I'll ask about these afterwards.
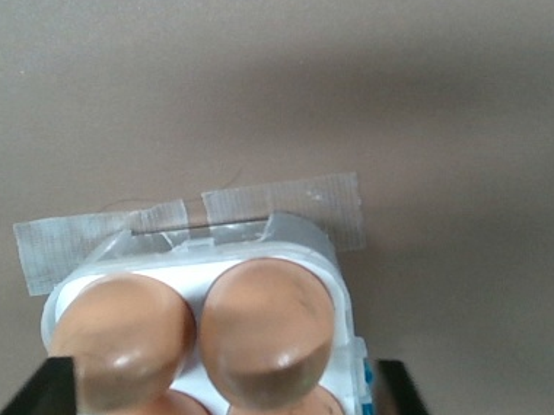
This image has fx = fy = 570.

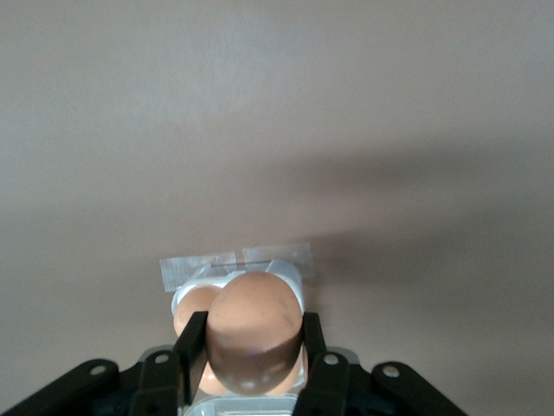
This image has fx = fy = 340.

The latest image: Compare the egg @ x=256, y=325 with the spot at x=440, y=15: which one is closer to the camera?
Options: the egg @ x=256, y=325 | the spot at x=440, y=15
the egg @ x=256, y=325
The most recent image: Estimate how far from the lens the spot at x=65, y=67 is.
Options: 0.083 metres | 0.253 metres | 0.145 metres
0.253 metres
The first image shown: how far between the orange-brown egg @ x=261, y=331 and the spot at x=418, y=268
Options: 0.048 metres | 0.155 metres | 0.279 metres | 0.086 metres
0.086 metres
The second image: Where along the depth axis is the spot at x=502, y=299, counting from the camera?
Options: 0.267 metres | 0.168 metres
0.267 metres
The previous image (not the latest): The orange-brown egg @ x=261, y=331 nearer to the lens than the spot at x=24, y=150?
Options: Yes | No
Yes
